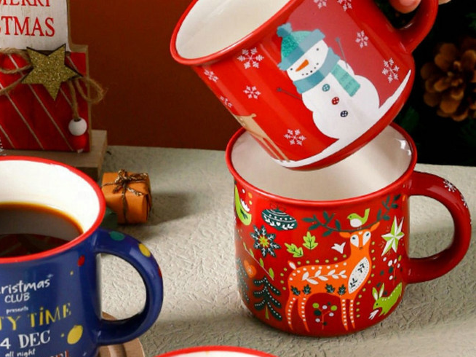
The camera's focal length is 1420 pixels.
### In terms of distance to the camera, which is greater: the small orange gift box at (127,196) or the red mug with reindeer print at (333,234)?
The small orange gift box, it's more distant.

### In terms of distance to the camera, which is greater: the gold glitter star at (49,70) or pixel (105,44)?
Pixel (105,44), it's more distant.

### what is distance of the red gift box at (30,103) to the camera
I'd estimate 84.5 cm.

